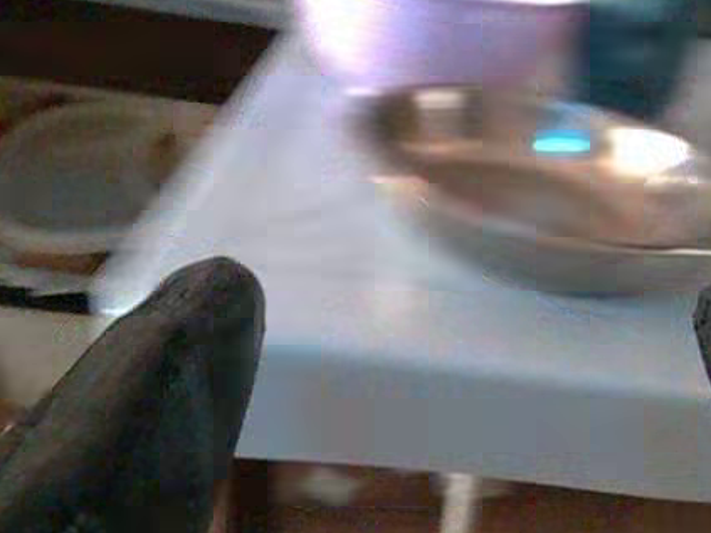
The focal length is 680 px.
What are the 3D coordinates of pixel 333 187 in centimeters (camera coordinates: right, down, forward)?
(-0.7, -2.9, 24.8)

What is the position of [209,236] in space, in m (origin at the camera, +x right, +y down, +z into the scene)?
(-0.043, -0.009, 0.210)

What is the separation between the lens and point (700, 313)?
3.71 inches

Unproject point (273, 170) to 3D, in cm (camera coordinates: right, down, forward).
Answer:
(-3.0, -3.6, 25.6)

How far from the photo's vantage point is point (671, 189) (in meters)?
0.25

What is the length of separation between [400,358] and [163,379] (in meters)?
0.10

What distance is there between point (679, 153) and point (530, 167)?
0.06 meters

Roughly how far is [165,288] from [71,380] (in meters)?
0.02

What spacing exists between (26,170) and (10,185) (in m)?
0.05

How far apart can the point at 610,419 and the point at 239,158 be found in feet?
0.54

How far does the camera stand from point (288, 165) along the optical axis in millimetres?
262

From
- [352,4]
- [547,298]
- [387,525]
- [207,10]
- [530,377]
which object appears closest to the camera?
[530,377]

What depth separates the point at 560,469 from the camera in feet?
0.56

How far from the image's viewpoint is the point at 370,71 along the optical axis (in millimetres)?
319

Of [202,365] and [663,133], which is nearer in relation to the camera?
[202,365]

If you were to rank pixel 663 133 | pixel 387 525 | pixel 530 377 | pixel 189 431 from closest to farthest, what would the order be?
pixel 189 431
pixel 530 377
pixel 663 133
pixel 387 525

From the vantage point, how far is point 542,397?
0.538 feet

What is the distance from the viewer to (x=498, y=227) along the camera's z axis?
18.7cm

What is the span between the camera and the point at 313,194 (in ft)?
0.80

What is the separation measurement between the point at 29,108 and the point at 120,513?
1225 millimetres

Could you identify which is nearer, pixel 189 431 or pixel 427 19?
pixel 189 431

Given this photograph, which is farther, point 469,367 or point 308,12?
point 308,12

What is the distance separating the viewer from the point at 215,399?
8.2 centimetres
